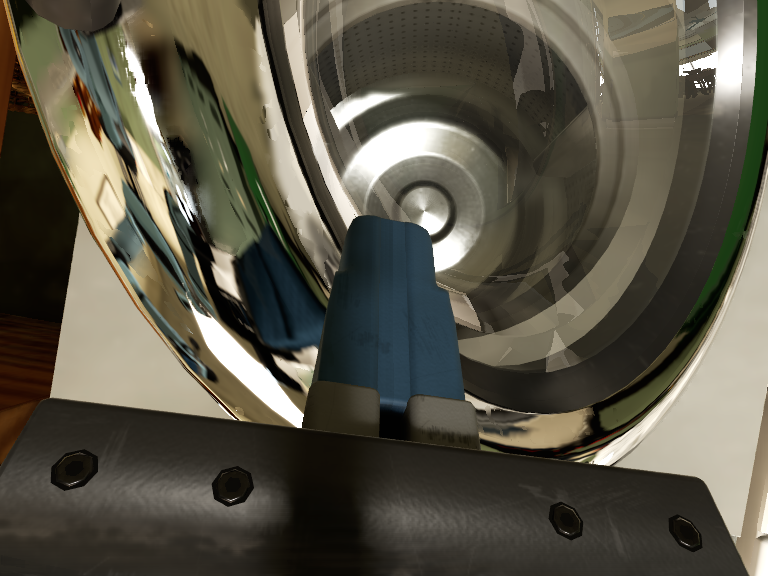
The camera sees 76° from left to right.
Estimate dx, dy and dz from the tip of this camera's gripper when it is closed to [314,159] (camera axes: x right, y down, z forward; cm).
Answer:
(-2.0, -3.8, 2.7)

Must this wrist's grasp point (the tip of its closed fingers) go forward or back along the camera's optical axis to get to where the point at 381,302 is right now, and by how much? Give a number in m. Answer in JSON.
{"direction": "back", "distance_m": 0.034}

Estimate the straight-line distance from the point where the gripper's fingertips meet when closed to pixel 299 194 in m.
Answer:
0.032

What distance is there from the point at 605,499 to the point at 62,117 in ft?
0.441

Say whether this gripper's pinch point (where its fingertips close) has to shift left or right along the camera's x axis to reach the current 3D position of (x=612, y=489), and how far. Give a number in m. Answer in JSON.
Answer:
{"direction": "right", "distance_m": 0.035}

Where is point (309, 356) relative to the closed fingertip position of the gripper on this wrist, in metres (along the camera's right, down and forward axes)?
(-0.019, 0.023, 0.009)

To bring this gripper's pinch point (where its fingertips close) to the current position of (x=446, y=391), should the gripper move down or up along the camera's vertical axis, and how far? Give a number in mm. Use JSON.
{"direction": "down", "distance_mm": 21}

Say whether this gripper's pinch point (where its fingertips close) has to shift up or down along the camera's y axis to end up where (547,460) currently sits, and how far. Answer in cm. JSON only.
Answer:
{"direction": "down", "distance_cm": 2.9}

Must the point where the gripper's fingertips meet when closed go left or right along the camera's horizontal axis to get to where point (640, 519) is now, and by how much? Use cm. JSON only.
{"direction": "right", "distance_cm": 3.7}

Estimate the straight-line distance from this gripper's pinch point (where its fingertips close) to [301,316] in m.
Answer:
0.024

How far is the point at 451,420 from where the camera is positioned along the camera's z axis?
0.257 feet

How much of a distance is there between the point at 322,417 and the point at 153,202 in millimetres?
73

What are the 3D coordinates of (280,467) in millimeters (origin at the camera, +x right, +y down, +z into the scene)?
(-13, 23, 62)

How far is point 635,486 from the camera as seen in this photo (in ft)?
0.233

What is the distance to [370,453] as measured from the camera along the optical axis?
0.215ft

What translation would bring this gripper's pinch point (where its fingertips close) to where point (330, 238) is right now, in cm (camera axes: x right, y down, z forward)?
(-1.4, -1.1, 1.5)

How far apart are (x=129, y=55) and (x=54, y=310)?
114.1 cm

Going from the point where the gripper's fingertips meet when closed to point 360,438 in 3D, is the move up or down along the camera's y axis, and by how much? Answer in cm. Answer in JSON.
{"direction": "down", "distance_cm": 2.4}

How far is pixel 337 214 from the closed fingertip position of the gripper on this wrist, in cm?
4.2

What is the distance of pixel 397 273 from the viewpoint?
10.4 centimetres
